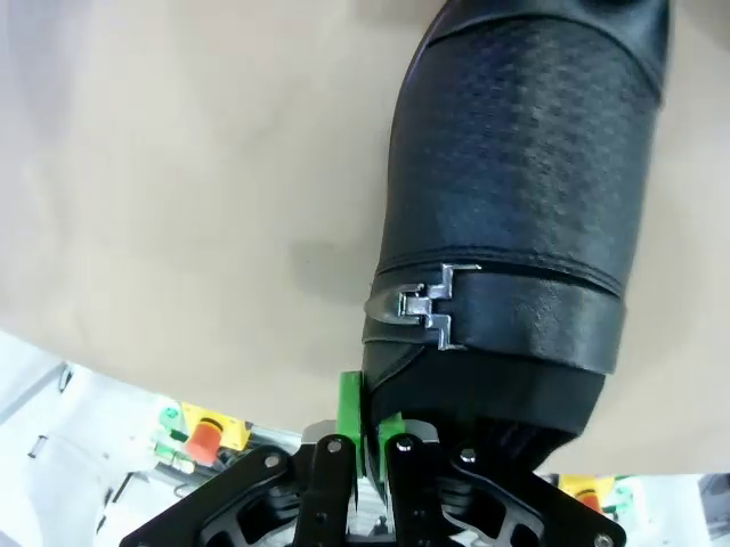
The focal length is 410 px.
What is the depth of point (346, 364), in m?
0.241
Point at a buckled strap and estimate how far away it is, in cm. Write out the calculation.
Position in the image: (533, 318)
Opposite edges: (489, 351), (499, 274)
Size in the image = sqrt((499 - 489)^2 + (351 - 274)^2) = 78 px
Actual size: about 2.1 cm
Depth = focal length * actual size / size in the image = 410 * 2.1 / 78 = 11.0 cm
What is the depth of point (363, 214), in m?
0.188
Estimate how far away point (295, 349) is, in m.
0.240
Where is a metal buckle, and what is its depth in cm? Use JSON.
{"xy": [406, 304], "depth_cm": 12.0}
